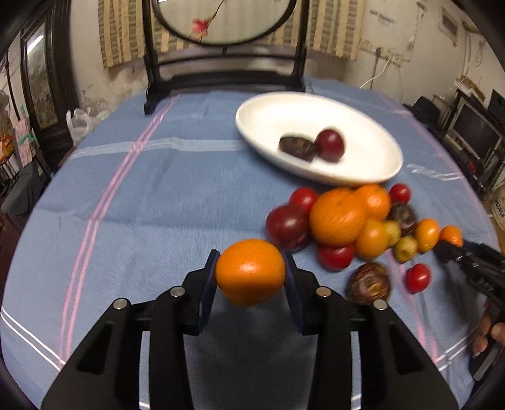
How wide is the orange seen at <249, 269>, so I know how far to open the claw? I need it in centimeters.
about 3.6 cm

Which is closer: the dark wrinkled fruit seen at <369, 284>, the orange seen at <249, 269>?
the orange

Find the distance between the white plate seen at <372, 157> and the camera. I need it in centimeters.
about 25.2 cm

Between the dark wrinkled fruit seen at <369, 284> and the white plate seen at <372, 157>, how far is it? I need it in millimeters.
about 214 mm

